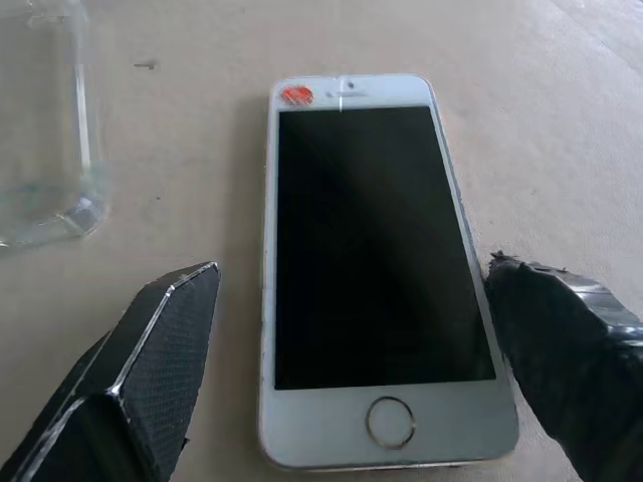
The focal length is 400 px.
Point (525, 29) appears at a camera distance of 6.4 inches.
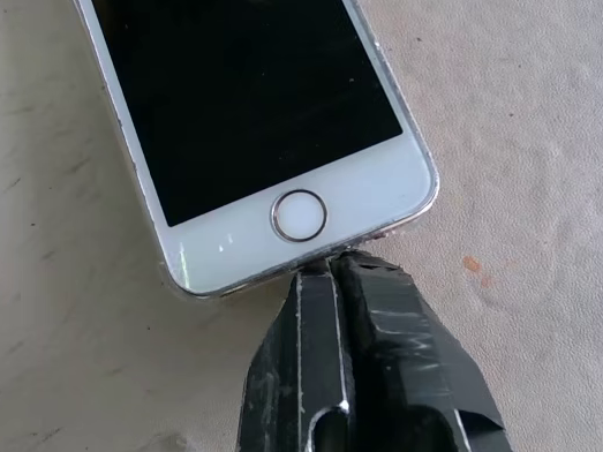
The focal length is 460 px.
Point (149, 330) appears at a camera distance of 4.0 inches.
